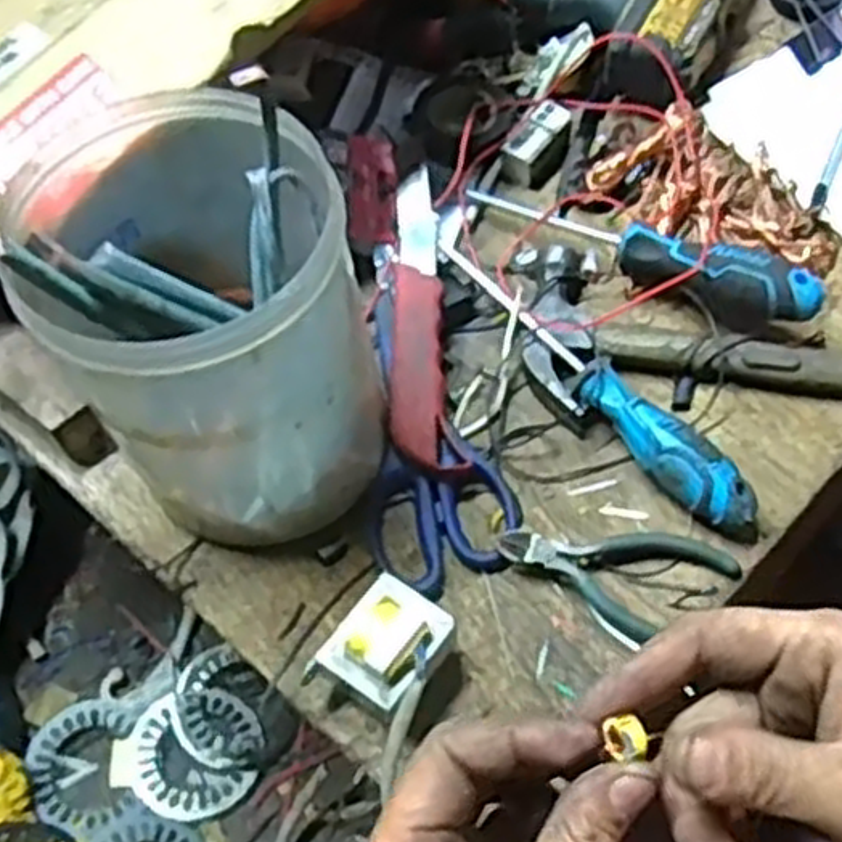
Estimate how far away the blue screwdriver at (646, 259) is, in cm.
62.6
